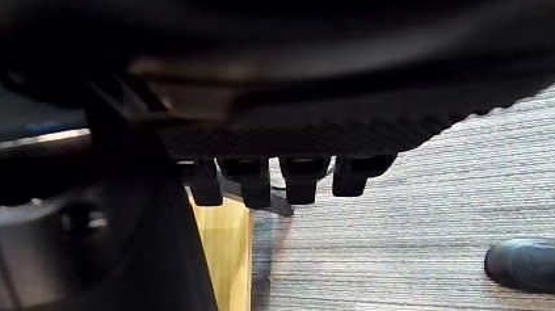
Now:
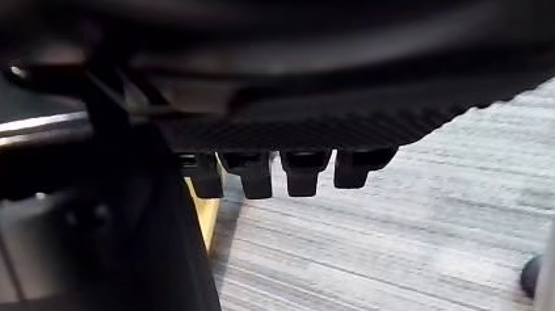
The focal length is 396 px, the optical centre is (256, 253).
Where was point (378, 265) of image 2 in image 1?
[429, 291]
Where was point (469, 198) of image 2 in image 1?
[503, 205]
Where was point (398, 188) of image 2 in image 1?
[427, 211]
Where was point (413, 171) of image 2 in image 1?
[439, 191]
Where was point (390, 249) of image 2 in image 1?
[437, 272]
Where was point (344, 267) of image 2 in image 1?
[393, 300]
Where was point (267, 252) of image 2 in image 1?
[308, 303]
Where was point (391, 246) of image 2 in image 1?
[437, 268]
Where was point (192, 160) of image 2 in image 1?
on the gripper
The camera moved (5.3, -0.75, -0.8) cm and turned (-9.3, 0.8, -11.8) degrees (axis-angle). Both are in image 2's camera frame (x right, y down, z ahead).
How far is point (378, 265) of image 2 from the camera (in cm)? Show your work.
Same point in image 1: (429, 291)
Lens distortion: small
Corrected for the turn = (429, 291) rotated by (9.3, -0.8, 11.8) degrees = (416, 261)
Disparity in x = 416 - 378 = 38 px
Pixels from centre = 416 - 256 = 160 px
Depth = (focal length · move right - pixels from centre · move ahead) / disparity = (396 · 5.3 - 160 · (-0.8)) / 38 = (2098.8 - (-128)) / 38 = 2226.8 / 38 = 58.6 cm
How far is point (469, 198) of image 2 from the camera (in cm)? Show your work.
Same point in image 1: (503, 205)
Lens distortion: small
Corrected for the turn = (503, 205) rotated by (9.3, -0.8, 11.8) degrees = (512, 192)
Disparity in x = 512 - 469 = 43 px
Pixels from centre = 512 - 256 = 256 px
Depth = (focal length · move right - pixels from centre · move ahead) / disparity = (396 · 5.3 - 256 · (-0.8)) / 43 = (2098.8 - (-204.8)) / 43 = 2303.6 / 43 = 53.6 cm
